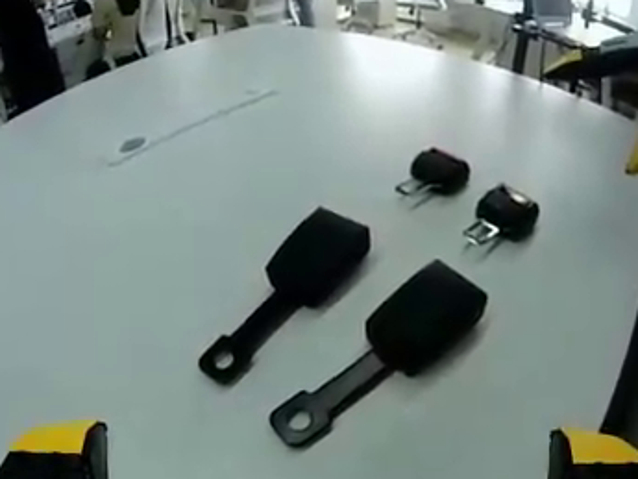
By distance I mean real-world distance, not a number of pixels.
Q: How far are point (313, 282) and point (357, 391) from each other?
A: 8.3 cm.
Q: How far are point (546, 444) and point (43, 289) from each other?
A: 40.4 cm.
Q: How far are point (56, 256) and point (552, 148) from each other?
A: 59.7 cm.
Q: Identify whichever of point (546, 444) and point (313, 282) lies farther from the camera.
A: Point (313, 282).
Q: Estimate how far from the lens point (56, 256) is.
A: 31.7 cm.
Q: Please report the distance between the lens and point (552, 148).
A: 45.3 cm.
